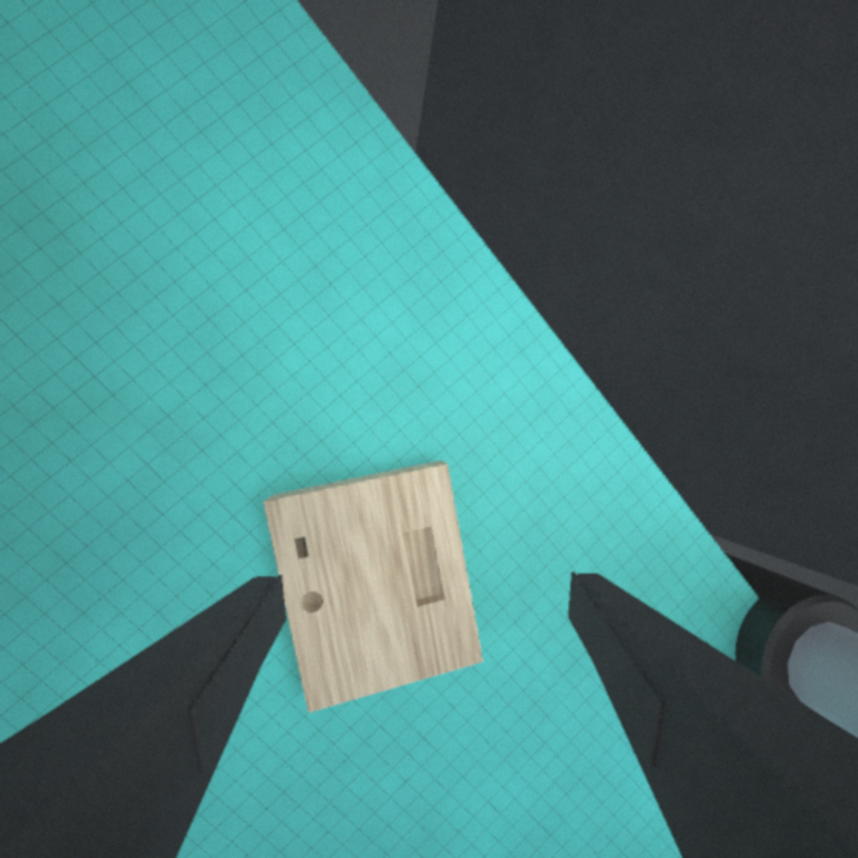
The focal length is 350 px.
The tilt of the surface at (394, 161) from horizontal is 0 deg.
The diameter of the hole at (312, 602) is 1.1 cm.
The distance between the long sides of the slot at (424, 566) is 1.6 cm.
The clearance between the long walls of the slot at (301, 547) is 0.6 cm.
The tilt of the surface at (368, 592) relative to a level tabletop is 0 deg.
